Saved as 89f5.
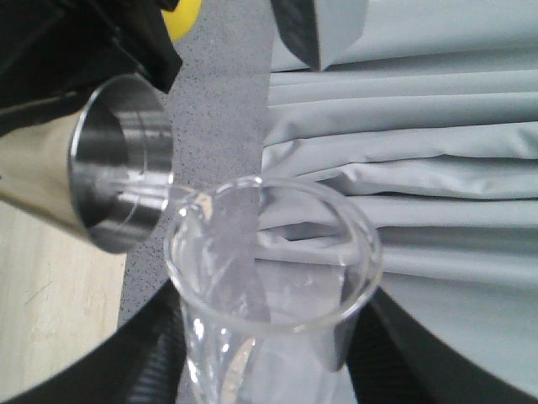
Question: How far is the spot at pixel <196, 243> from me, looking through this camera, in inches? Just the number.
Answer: 4.4

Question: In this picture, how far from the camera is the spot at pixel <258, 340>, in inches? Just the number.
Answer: 3.6

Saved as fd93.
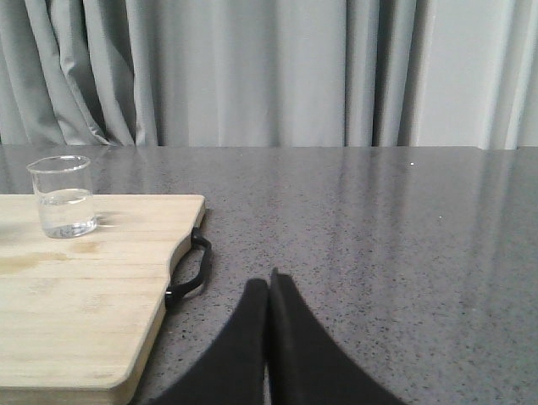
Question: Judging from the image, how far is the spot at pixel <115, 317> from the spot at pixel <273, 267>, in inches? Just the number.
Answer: 5.4

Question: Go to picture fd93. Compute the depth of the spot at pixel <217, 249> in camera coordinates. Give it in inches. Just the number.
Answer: 15.2

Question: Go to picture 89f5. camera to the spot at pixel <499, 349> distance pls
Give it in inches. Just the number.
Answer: 20.0

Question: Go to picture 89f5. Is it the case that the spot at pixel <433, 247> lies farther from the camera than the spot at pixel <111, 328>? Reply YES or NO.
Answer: YES

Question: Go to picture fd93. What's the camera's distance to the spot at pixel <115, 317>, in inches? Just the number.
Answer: 10.2

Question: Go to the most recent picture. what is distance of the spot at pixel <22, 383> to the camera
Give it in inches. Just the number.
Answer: 8.4

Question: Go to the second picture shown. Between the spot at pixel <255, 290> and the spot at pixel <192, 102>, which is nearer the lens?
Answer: spot at pixel <255, 290>

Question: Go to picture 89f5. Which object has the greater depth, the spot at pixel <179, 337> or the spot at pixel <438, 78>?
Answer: spot at pixel <438, 78>

